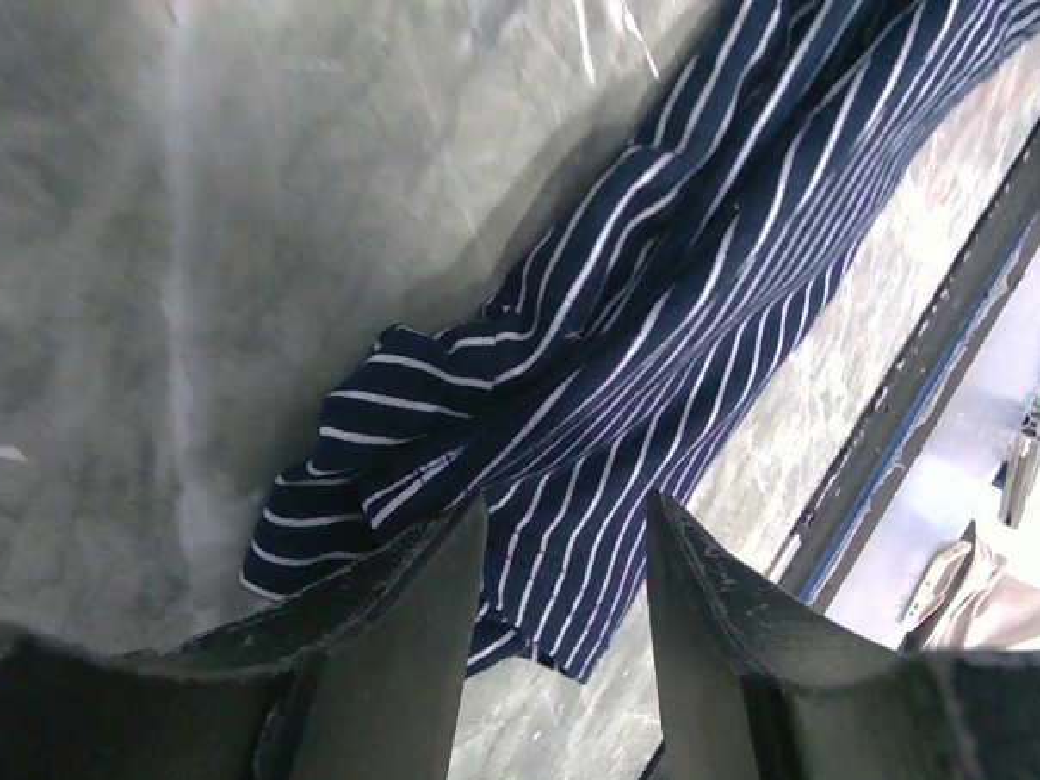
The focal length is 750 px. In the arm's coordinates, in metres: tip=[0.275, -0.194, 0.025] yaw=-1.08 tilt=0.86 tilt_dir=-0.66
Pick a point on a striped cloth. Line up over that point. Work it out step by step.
Striped cloth: at (563, 405)
Spot straight below the gripper: (525, 482)
Offset right in the picture ~ 0.005 m
Offset up in the picture ~ 0.020 m
Picture right, in the arm's axes = (cos(yaw), sin(yaw)) = (cos(-1.08), sin(-1.08)) = (0.471, -0.882)
Picture up, in the arm's axes = (-sin(yaw), cos(yaw)) = (0.882, 0.471)
Move = offset right * picture right + offset up * picture up = 0.005 * (0.471, -0.882) + 0.020 * (0.882, 0.471) = (0.020, 0.005) m
Goal = tip + move = (0.275, -0.194) + (0.020, 0.005) = (0.295, -0.189) m
Distance to move = sqrt(0.020**2 + 0.005**2) = 0.021 m
Lined up already (within 0.02 m)? 0.021 >= 0.02, so no
